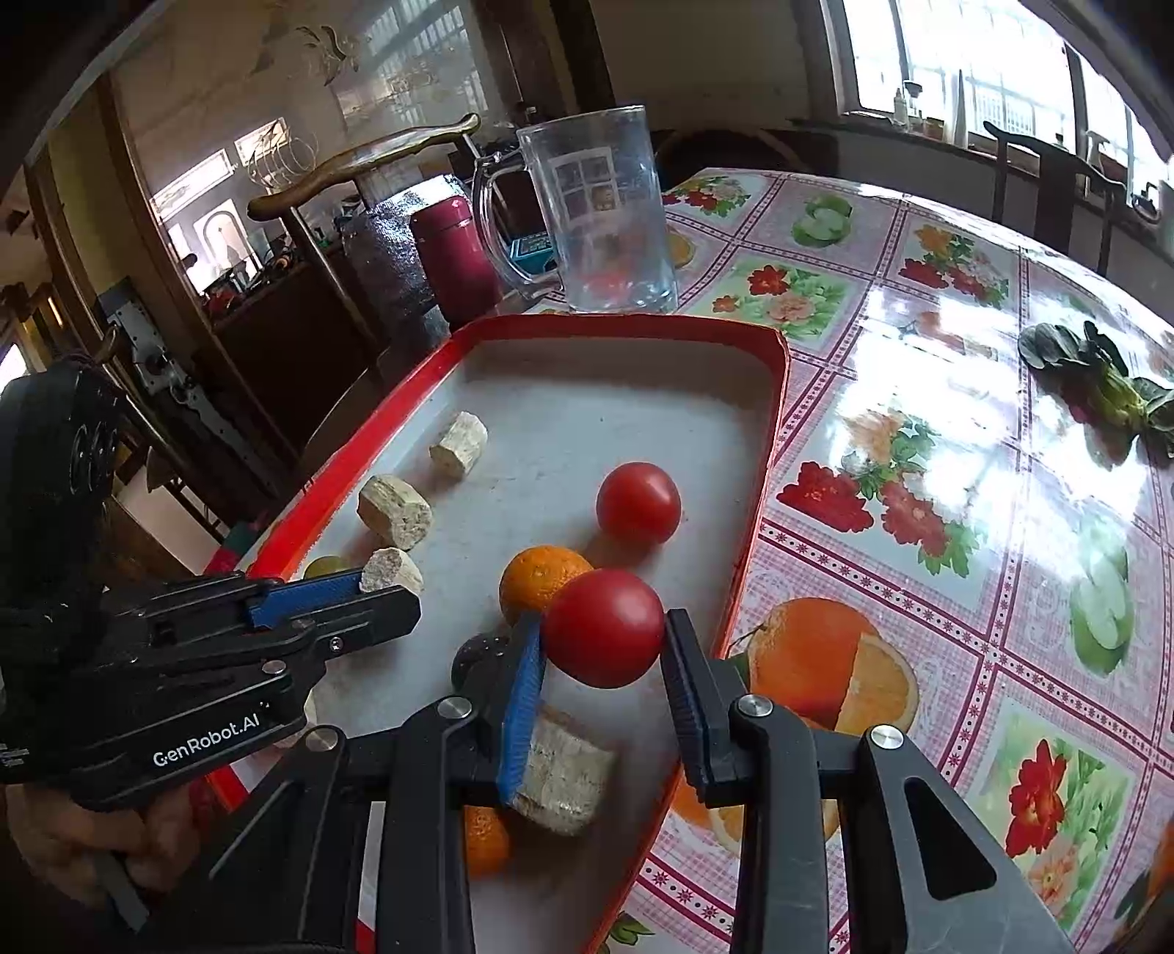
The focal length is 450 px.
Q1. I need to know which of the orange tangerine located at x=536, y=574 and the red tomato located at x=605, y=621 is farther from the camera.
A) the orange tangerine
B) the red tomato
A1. A

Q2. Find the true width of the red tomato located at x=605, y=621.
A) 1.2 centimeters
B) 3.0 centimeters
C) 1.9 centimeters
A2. B

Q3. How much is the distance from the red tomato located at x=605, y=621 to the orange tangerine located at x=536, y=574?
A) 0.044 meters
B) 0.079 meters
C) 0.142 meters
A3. A

